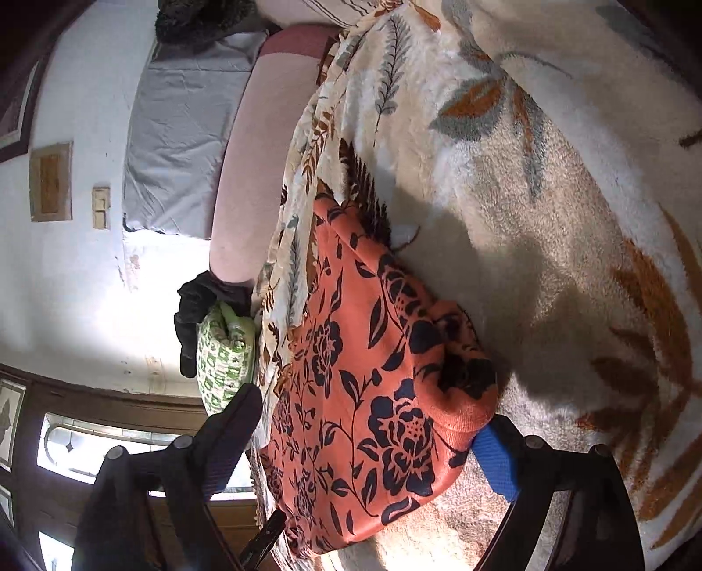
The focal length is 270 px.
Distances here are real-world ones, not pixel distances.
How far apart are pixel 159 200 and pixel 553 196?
0.882m

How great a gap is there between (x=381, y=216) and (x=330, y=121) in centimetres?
25.0

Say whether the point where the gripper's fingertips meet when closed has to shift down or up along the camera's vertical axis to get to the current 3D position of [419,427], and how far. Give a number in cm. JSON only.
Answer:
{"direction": "down", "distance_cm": 2.3}

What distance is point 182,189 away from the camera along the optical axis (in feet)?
1.937

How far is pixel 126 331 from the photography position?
3.106 feet

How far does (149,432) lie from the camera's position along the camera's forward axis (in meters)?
0.994

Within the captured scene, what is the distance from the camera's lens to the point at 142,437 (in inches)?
37.49

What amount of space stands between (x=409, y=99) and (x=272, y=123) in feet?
1.377

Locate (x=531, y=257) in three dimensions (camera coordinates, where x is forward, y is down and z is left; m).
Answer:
(0.096, -0.022, -0.075)

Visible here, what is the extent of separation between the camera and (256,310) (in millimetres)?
715

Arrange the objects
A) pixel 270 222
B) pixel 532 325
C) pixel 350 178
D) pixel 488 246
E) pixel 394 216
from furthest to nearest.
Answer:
pixel 270 222, pixel 350 178, pixel 394 216, pixel 488 246, pixel 532 325

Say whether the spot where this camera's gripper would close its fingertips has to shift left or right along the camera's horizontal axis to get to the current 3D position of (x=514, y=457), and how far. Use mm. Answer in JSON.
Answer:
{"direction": "right", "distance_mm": 48}

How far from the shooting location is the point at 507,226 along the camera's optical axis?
107mm

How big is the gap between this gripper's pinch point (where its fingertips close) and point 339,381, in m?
0.073

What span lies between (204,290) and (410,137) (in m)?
0.748

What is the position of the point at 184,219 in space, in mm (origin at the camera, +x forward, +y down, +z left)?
(648, -263, 505)

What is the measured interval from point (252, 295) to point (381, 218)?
567 millimetres

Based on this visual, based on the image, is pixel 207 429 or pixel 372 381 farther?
pixel 372 381

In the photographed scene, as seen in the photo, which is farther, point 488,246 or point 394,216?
point 394,216

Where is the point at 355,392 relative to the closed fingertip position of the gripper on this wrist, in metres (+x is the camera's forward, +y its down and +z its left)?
(0.050, 0.020, 0.002)

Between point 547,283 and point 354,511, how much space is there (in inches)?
7.63

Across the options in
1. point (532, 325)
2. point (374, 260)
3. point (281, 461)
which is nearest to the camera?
point (532, 325)

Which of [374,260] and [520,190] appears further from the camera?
[374,260]

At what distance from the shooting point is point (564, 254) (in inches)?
3.20

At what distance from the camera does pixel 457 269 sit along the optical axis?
140mm

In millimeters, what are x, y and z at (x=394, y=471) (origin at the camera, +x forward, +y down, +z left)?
(132, 92, -22)

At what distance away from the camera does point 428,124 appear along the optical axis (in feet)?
0.522
